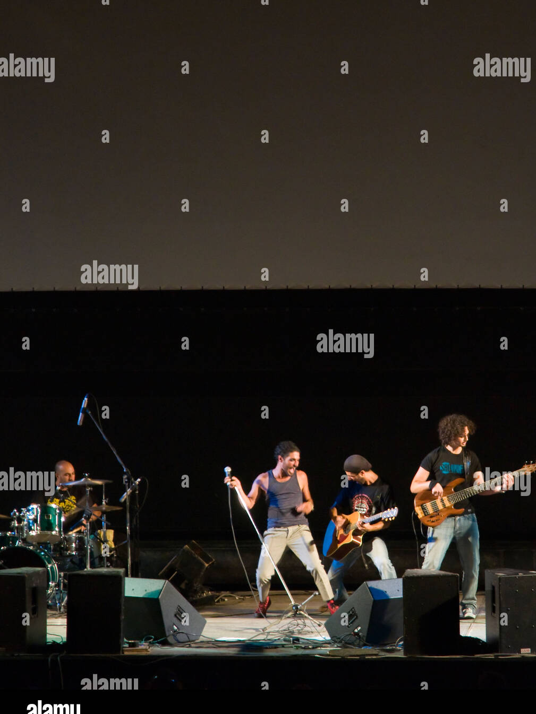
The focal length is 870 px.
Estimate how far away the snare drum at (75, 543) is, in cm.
945.3
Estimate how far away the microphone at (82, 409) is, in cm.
843.8
